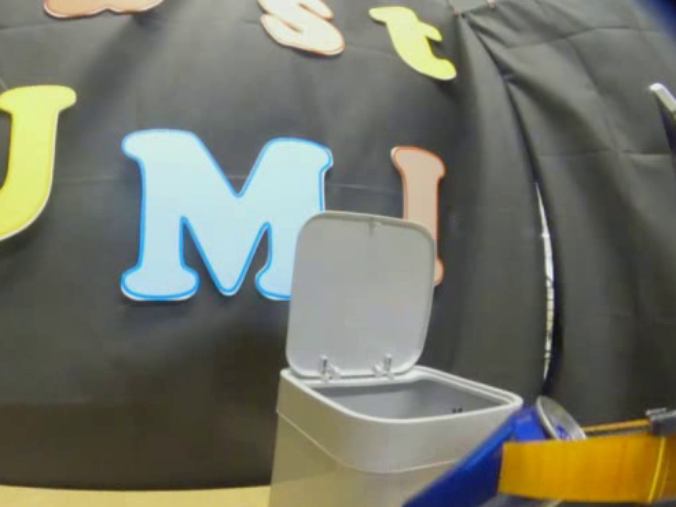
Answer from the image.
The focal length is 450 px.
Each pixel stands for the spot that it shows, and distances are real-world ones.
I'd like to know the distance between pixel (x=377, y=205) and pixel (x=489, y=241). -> ~29 centimeters
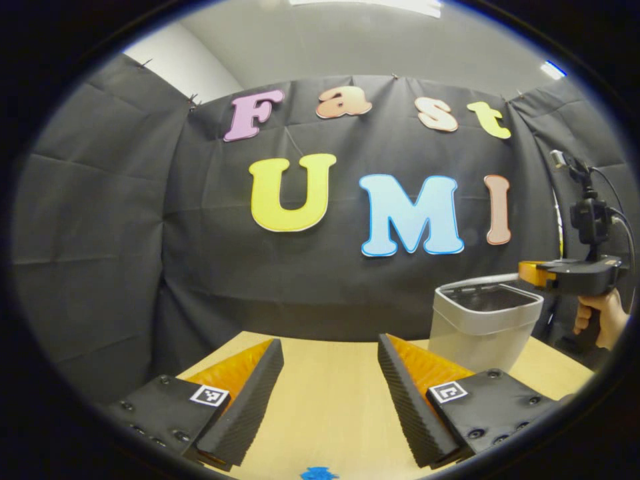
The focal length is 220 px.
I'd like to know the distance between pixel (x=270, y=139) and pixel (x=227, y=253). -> ~44 centimeters
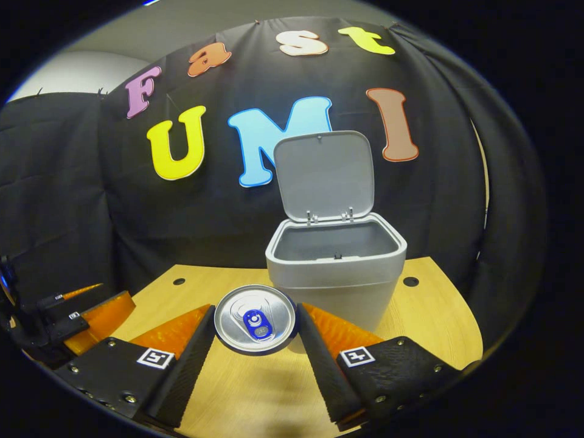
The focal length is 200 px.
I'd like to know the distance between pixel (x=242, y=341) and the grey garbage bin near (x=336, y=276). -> ~14 centimeters
